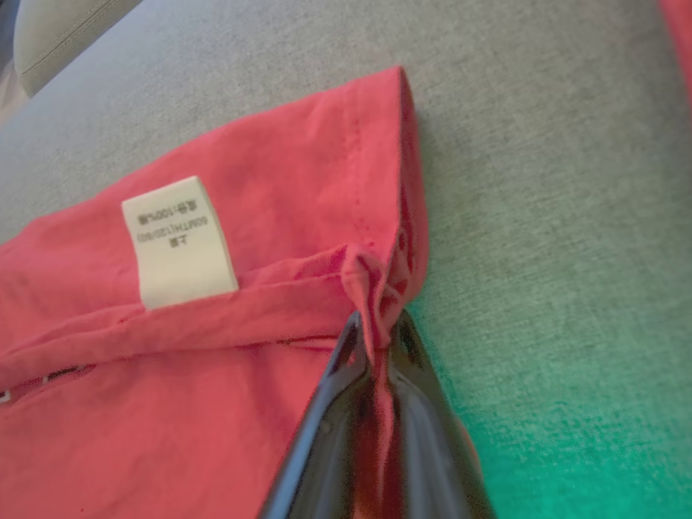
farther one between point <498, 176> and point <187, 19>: Point <187, 19>
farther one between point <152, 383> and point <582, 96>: Point <152, 383>
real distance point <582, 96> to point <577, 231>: 4 cm
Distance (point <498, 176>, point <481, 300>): 4 cm
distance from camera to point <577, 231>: 9 cm
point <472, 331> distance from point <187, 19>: 22 cm
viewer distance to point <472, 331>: 9 cm
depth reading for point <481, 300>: 9 cm
